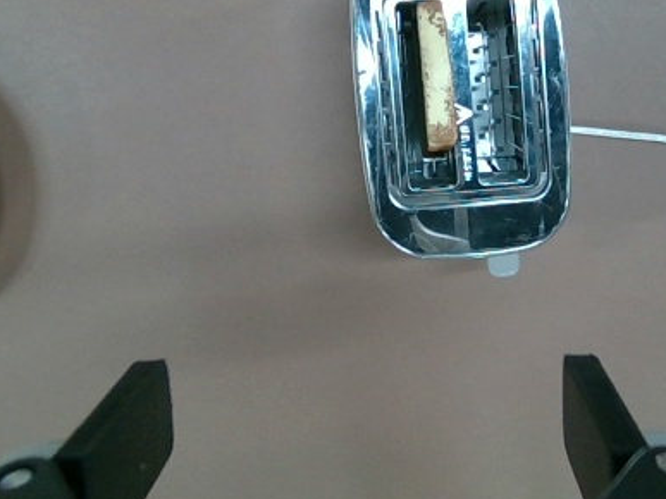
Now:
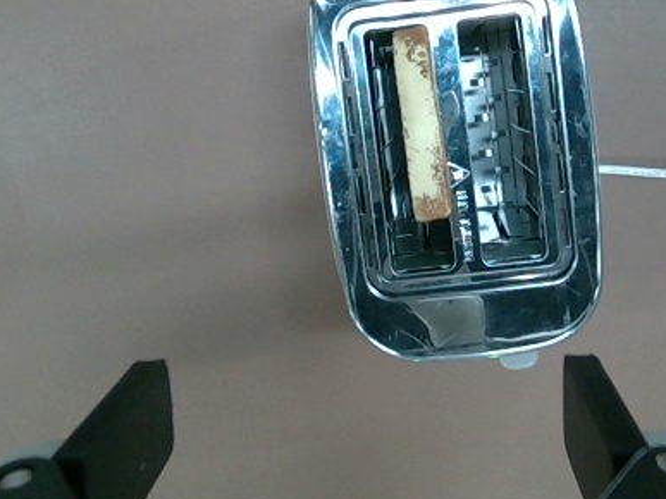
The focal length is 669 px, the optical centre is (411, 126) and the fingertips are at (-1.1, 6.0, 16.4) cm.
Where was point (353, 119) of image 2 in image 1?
[384, 70]
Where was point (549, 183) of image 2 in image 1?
[531, 123]
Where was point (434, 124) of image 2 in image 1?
[448, 70]
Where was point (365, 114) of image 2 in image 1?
[393, 67]
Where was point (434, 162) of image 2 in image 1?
[446, 97]
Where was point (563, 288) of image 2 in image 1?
[540, 203]
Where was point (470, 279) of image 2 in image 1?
[468, 195]
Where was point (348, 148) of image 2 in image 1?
[379, 92]
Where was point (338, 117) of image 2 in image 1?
[372, 68]
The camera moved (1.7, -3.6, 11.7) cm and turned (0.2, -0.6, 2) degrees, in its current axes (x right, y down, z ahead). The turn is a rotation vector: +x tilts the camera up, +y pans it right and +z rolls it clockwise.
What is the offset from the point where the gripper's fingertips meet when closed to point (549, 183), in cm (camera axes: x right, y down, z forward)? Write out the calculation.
In image 1: (531, 123)
Lens distortion: small
With the camera's turn undone = (531, 123) rotated by (-0.2, 0.6, -2) degrees = (538, 121)
Parallax in y = 121 - 183 = -62 px
Pixels from centre = 121 - 126 = -5 px
Depth = (focal length · move down - pixels from centre · move ahead) / parallax = (669 · (-3.6) - (-5) · 11.7) / (-62) = (-2408.4 - (-58.5)) / (-62) = -2349.9 / (-62) = 37.9 cm
Right of the camera = (x - centre x) · depth / focal length = (549 - 411) · 37.9 / 669 = 7.8 cm
Down from the camera = (y - centre y) · depth / focal length = (183 - 126) · 37.9 / 669 = 3.2 cm
From the fingertips = (right, down, depth) - fingertips = (7.8, 3.2, 37.9) - (-1.1, 6.0, 16.4) = (8.9, -2.8, 21.5) cm
Is that point where the fingertips would close? no
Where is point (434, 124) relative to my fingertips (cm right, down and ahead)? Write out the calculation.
In image 1: (448, 70)
Lens distortion: small
With the camera's turn undone = (448, 70) rotated by (-0.2, 0.6, -2) degrees = (453, 71)
Parallax in y = 71 - 124 = -53 px
Pixels from centre = 71 - 126 = -55 px
Depth = (focal length · move down - pixels from centre · move ahead) / parallax = (669 · (-3.6) - (-55) · 11.7) / (-53) = (-2408.4 - (-643.5)) / (-53) = -1764.9 / (-53) = 33.3 cm
Right of the camera = (x - centre x) · depth / focal length = (434 - 411) · 33.3 / 669 = 1.1 cm
Down from the camera = (y - centre y) · depth / focal length = (124 - 126) · 33.3 / 669 = -0.1 cm
From the fingertips = (right, down, depth) - fingertips = (1.1, -0.1, 33.3) - (-1.1, 6.0, 16.4) = (2.2, -6.1, 16.9) cm
Is that point where the fingertips would close? no
